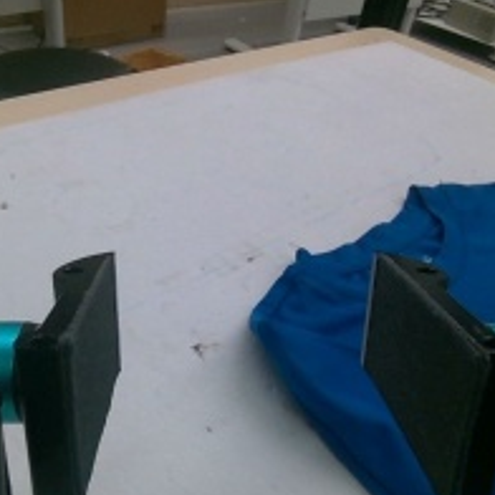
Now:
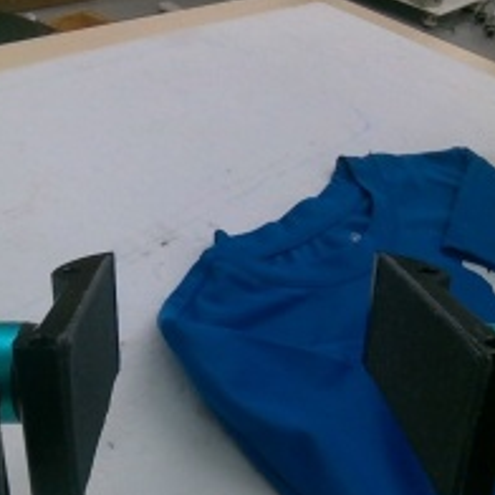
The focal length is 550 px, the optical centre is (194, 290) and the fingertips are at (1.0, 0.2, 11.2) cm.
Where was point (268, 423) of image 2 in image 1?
[353, 415]
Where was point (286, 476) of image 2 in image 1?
[367, 463]
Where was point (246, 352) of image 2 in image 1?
[330, 354]
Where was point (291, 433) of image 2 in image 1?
[374, 424]
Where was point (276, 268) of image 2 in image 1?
[353, 285]
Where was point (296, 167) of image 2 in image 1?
[370, 195]
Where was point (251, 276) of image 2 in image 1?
[330, 290]
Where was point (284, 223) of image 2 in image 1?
[359, 245]
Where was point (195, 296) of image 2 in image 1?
[280, 306]
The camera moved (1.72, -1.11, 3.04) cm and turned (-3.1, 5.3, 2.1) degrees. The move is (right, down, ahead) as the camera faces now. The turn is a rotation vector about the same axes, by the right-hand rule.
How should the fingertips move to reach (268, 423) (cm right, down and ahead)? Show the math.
In image 1: (353, 415)
Lens distortion: small
With the camera's turn undone = (353, 415) rotated by (3.1, -5.3, -2.1) degrees = (302, 377)
Parallax in y = 377 - 423 = -46 px
Pixels from centre = 377 - 290 = 87 px
Depth = (focal length · move down - pixels from centre · move ahead) / parallax = (550 · (-1.11) - 87 · 3.04) / (-46) = (-610.5 - 264.48) / (-46) = -874.98 / (-46) = 19.0 cm
Right of the camera = (x - centre x) · depth / focal length = (268 - 194) · 19.0 / 550 = 2.6 cm
Down from the camera = (y - centre y) · depth / focal length = (423 - 290) · 19.0 / 550 = 4.6 cm
Offset = (right, down, depth) - fingertips = (2.6, 4.6, 19.0) - (1.0, 0.2, 11.2) = (1.6, 4.4, 7.8) cm
If I closed now, would that point be between the fingertips? no
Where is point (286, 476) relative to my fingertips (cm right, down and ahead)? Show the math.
In image 1: (367, 463)
Lens distortion: small
With the camera's turn undone = (367, 463) rotated by (3.1, -5.3, -2.1) degrees = (316, 422)
Parallax in y = 422 - 476 = -54 px
Pixels from centre = 422 - 290 = 132 px
Depth = (focal length · move down - pixels from centre · move ahead) / parallax = (550 · (-1.11) - 132 · 3.04) / (-54) = (-610.5 - 401.28) / (-54) = -1011.78 / (-54) = 18.7 cm
Right of the camera = (x - centre x) · depth / focal length = (286 - 194) · 18.7 / 550 = 3.1 cm
Down from the camera = (y - centre y) · depth / focal length = (476 - 290) · 18.7 / 550 = 6.3 cm
Offset = (right, down, depth) - fingertips = (3.1, 6.3, 18.7) - (1.0, 0.2, 11.2) = (2.1, 6.1, 7.5) cm
If I closed now, would that point be between the fingertips? no
